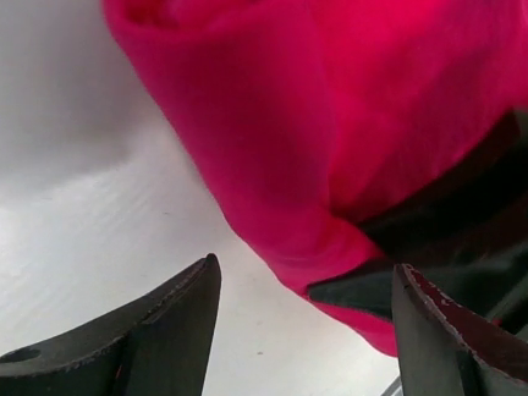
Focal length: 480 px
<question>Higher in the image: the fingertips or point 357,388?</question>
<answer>The fingertips are higher in the image.</answer>
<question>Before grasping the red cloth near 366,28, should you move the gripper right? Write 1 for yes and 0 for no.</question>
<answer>1</answer>
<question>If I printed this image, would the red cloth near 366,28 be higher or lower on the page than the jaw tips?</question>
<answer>In the image, the red cloth near 366,28 appears higher than the jaw tips.</answer>
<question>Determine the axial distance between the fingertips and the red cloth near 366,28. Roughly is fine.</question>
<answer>It's 5 in.</answer>
